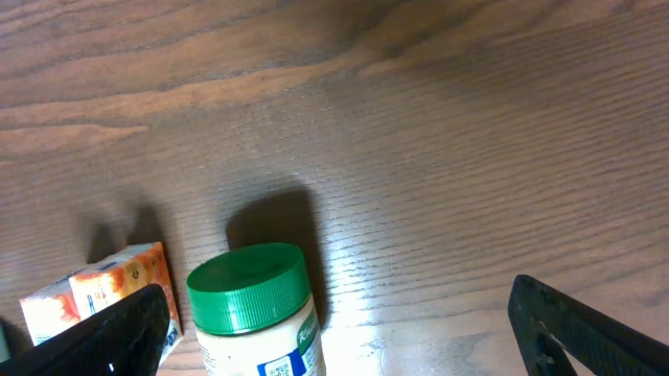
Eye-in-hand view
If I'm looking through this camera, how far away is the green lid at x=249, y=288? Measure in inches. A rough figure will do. Roughly 6 in.
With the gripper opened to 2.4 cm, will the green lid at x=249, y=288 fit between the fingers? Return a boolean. False
